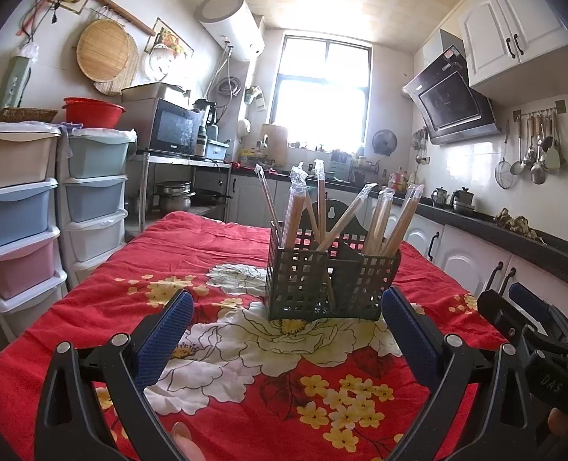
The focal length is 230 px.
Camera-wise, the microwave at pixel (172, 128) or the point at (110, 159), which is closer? When the microwave at pixel (172, 128) and the point at (110, 159) are compared by distance to the camera, the closer is the point at (110, 159).
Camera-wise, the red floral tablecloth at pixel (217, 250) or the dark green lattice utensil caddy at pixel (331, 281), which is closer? When the red floral tablecloth at pixel (217, 250) and the dark green lattice utensil caddy at pixel (331, 281) are compared by distance to the camera, the closer is the dark green lattice utensil caddy.
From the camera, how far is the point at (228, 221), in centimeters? The point at (228, 221) is at a depth of 210.3 centimeters.
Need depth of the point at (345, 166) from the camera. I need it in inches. The point at (345, 166) lies at roughly 93.8 inches from the camera.
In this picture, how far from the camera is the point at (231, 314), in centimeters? The z-distance from the camera to the point at (231, 314) is 27.5 centimeters.
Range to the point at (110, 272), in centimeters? The point at (110, 272) lies at roughly 29.1 centimeters from the camera.
